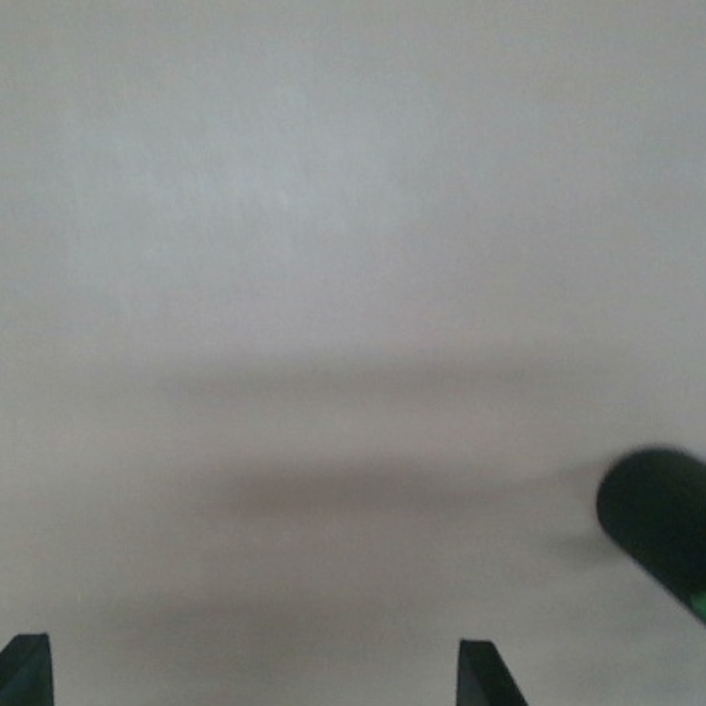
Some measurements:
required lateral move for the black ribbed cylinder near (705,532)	right
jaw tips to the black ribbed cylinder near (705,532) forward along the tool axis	26.5 cm
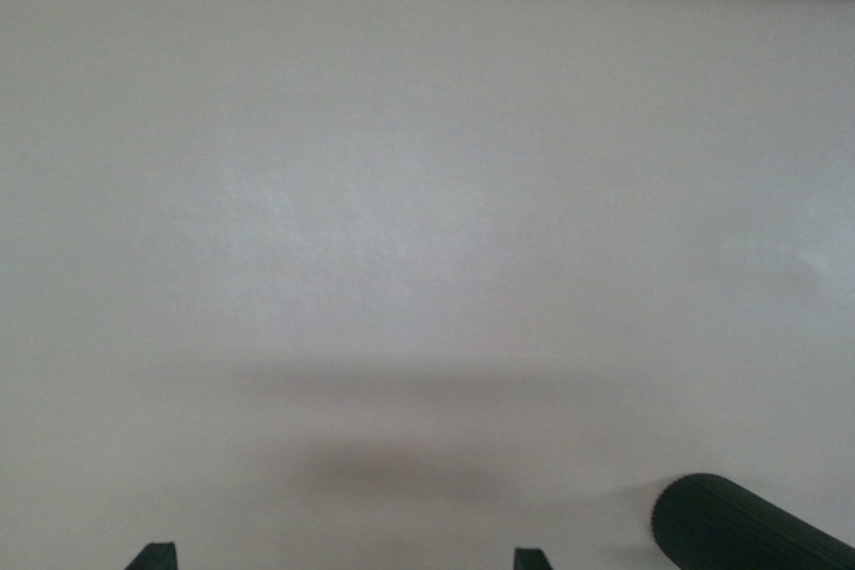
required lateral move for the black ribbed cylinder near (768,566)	right
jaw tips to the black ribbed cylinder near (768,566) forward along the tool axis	22.5 cm
